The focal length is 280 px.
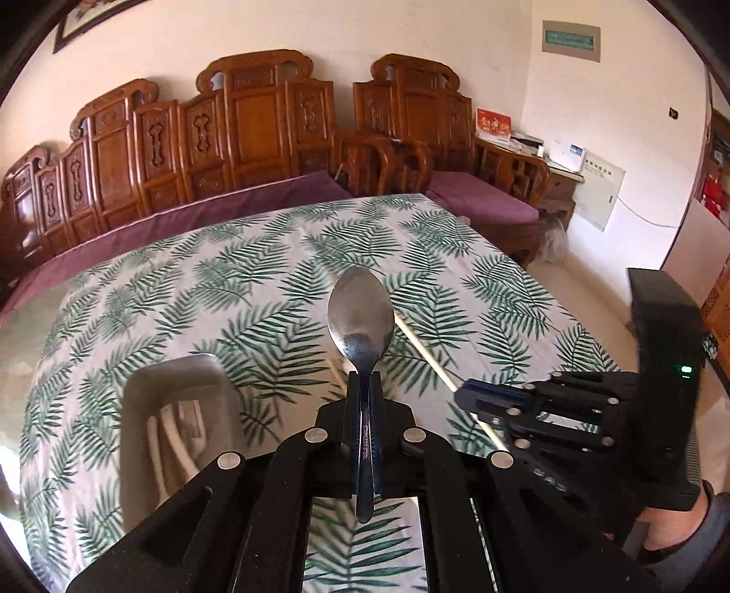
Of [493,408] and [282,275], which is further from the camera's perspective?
[282,275]

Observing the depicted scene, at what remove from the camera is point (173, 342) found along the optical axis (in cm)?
31.5

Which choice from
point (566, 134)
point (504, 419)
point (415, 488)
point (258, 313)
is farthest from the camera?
point (566, 134)

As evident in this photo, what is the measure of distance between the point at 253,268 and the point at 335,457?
0.416 meters

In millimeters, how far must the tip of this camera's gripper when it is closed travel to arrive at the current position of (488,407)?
88

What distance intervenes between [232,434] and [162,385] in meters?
0.100

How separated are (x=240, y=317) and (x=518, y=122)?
2057 mm

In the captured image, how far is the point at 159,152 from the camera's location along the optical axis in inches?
32.35

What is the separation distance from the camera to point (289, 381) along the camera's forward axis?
0.961 ft

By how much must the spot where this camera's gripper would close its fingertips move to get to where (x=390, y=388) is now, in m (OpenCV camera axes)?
(0.028, 0.049, 0.161)

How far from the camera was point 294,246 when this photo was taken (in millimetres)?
491

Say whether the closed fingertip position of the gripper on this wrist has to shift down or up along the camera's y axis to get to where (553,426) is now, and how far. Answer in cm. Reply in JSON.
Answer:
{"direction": "down", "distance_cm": 2.9}

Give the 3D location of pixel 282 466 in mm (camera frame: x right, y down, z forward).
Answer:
(-23, 43, 66)

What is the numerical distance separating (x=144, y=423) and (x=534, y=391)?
1.174 feet

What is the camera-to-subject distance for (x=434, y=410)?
274 millimetres

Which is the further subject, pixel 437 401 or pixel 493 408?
pixel 437 401

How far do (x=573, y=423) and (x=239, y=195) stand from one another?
1.213m

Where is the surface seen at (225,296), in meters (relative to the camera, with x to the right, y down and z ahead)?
(-0.210, -0.021, 0.387)

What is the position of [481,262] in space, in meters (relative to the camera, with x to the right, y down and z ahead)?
(0.217, -0.090, 0.487)

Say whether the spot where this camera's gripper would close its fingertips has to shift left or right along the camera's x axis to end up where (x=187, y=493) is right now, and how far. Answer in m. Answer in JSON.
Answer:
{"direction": "left", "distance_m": 0.046}

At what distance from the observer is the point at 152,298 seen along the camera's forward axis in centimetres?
37.5

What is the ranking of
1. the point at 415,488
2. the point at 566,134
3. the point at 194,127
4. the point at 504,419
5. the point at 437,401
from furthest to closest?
the point at 566,134
the point at 194,127
the point at 437,401
the point at 504,419
the point at 415,488

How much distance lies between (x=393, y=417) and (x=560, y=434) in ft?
0.327

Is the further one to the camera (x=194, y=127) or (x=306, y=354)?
(x=194, y=127)

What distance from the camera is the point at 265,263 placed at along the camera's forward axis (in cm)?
45.0

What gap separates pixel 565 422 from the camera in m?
0.253

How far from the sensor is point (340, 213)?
599 mm
